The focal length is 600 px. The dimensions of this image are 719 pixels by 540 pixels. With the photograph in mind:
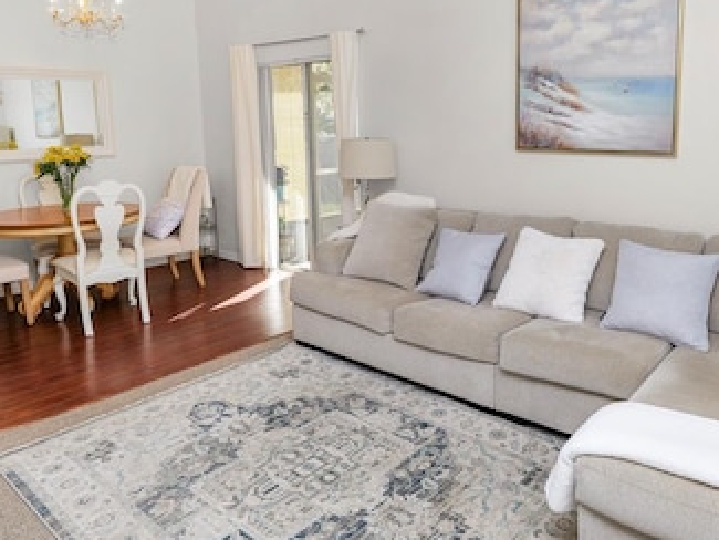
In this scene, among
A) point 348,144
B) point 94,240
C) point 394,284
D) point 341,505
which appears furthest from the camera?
point 94,240

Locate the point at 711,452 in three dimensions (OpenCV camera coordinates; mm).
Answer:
(962, 493, 1569)

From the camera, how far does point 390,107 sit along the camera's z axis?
172 inches

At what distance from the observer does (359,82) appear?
452 cm

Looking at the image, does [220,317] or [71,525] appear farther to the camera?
[220,317]

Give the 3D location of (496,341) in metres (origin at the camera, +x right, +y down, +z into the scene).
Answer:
(0.65, 0.32, 2.74)

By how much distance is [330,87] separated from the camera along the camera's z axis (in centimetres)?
499

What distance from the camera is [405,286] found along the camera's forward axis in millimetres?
3448

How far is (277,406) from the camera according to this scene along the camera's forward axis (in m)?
3.08

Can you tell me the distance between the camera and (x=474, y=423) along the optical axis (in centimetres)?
278

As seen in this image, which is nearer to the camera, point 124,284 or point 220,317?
point 220,317

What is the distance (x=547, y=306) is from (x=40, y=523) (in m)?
2.18

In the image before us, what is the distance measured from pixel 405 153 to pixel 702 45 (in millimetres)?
2160

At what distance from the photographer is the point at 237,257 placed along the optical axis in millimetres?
6150

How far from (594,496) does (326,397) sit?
1.66m

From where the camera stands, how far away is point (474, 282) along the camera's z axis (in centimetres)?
317

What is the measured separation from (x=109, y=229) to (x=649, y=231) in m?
3.37

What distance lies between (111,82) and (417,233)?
3.49 m

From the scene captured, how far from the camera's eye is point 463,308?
3033 millimetres

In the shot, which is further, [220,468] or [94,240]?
[94,240]

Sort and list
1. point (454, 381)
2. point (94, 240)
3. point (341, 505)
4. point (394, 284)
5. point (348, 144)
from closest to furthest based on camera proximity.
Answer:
point (341, 505)
point (454, 381)
point (394, 284)
point (348, 144)
point (94, 240)

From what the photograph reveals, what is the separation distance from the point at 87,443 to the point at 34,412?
0.53 meters

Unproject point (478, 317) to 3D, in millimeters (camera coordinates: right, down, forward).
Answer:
(597, 220, 2881)
